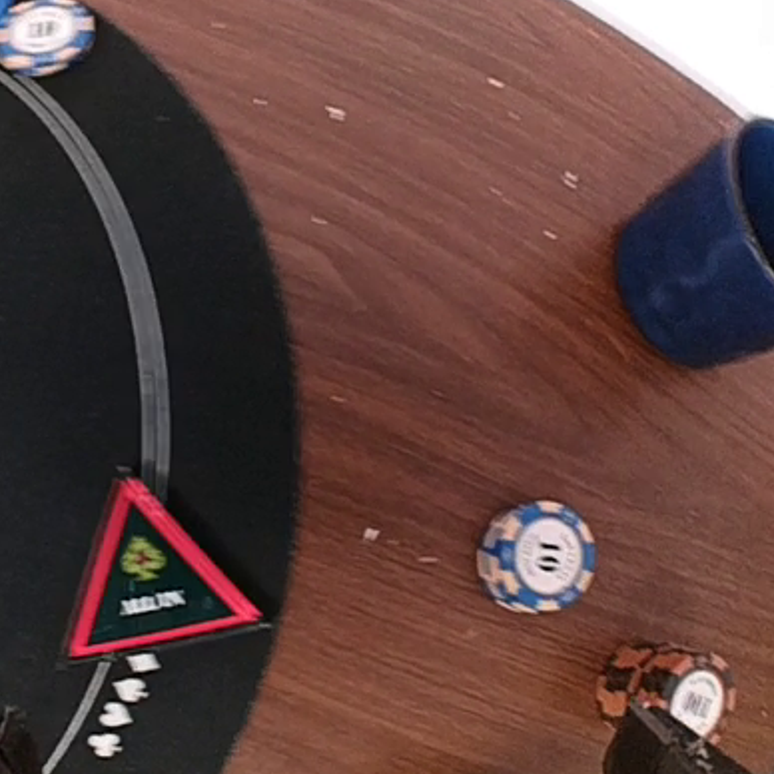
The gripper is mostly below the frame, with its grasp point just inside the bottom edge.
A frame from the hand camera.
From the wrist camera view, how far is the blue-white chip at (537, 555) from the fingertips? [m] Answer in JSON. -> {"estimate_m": 0.159}
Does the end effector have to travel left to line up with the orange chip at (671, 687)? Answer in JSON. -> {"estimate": false}
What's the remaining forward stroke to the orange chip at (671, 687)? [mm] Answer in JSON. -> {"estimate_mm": 83}
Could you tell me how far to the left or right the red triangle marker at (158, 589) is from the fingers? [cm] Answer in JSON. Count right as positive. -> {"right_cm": -5.4}
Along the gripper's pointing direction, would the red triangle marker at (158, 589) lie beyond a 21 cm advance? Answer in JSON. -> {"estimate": false}
